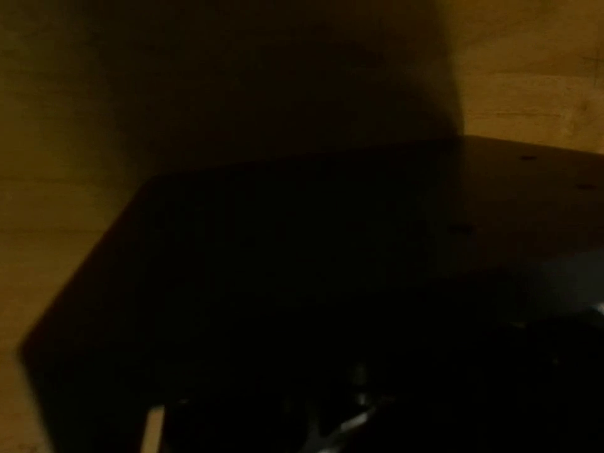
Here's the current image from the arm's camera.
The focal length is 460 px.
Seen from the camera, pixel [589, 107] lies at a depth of 20 centimetres.
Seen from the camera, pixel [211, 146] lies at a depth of 18 centimetres.
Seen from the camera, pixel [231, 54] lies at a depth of 17 centimetres.
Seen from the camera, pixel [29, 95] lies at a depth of 17 centimetres.
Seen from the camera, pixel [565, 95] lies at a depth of 20 centimetres.
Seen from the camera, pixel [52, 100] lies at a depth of 17 centimetres.
